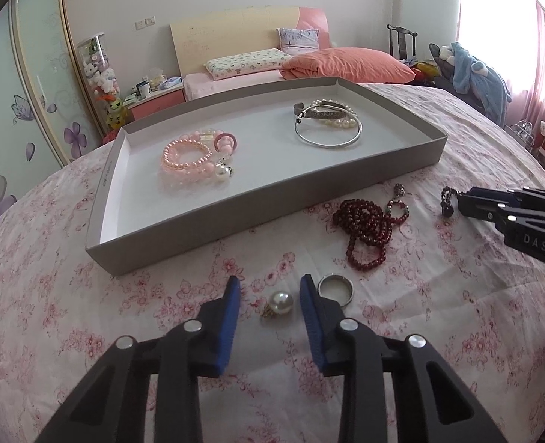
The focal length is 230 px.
Query: Where along the depth axis is the spot at pixel (x=331, y=46), counting from the camera?
Result: 183 cm
Query: Find the depth of the grey tray at pixel (x=234, y=225).
Result: 15 cm
Query: Of the spot at pixel (x=344, y=371) and the pearl earring at pixel (x=280, y=302), which has the smaller depth?
Result: The spot at pixel (x=344, y=371)
Query: Tell me how far it is between the spot at pixel (x=336, y=223) and the spot at pixel (x=92, y=246).
Result: 16 cm
Query: please estimate depth for the spot at pixel (x=92, y=246)
Result: 11 cm
Query: How far does the spot at pixel (x=90, y=308) lie from the point of view of this shot?
Result: 12 cm
